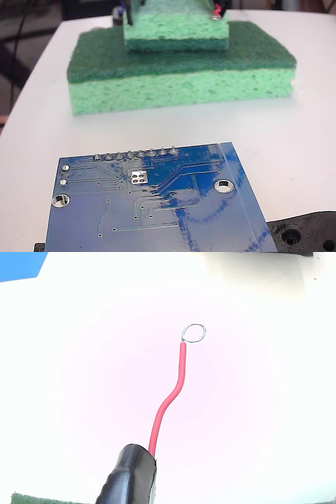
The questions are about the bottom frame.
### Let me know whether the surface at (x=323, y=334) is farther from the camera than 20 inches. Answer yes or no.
No.

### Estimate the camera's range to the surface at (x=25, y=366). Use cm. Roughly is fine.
28 centimeters.

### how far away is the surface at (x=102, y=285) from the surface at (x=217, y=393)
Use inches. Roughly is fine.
6 inches.

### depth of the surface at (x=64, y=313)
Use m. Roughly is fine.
0.30 meters.

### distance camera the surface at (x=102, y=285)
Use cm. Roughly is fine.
31 centimeters.

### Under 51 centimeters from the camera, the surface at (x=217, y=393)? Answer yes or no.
Yes.

